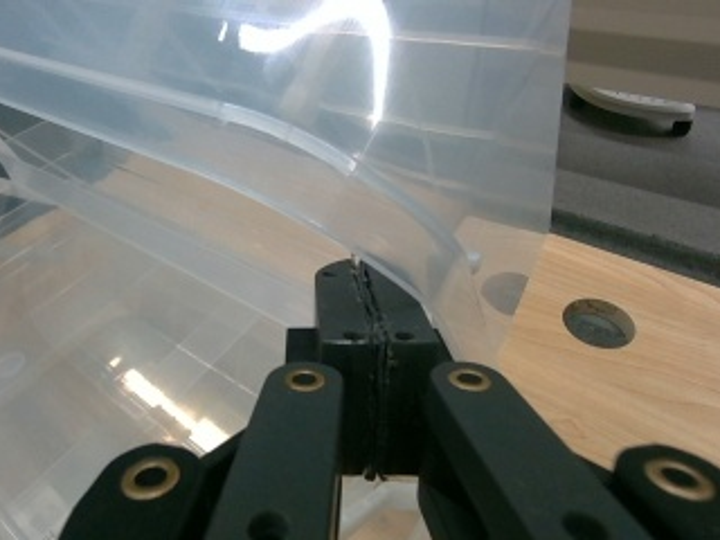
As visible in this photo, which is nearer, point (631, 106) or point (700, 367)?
point (700, 367)

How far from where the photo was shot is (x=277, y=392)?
6.9 centimetres

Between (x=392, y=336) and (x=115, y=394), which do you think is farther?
(x=115, y=394)

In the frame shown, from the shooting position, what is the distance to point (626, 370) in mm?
360

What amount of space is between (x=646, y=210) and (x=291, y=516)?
5.205ft

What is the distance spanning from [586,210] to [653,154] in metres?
0.38

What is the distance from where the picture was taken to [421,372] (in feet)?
0.28

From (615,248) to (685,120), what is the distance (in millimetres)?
660

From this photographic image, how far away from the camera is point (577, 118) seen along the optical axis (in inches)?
70.52

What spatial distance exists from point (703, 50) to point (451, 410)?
1.37 m

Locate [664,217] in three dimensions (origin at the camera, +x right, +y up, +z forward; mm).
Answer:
(813, 142, 1389)

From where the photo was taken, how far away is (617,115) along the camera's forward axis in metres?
1.79

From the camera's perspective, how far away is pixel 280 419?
2.49 inches

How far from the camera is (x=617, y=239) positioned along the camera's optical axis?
52.71 inches

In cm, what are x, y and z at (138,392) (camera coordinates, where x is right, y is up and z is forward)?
(-16.1, -8.9, 33.9)

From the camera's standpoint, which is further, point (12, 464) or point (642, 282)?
point (642, 282)

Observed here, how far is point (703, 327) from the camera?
0.38 metres
